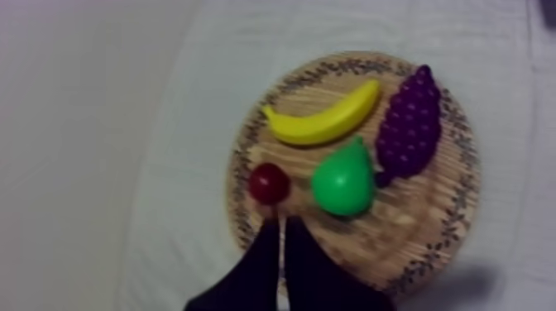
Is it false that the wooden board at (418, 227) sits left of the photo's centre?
Yes.
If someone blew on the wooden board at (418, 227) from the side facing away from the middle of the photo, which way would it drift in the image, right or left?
Left.
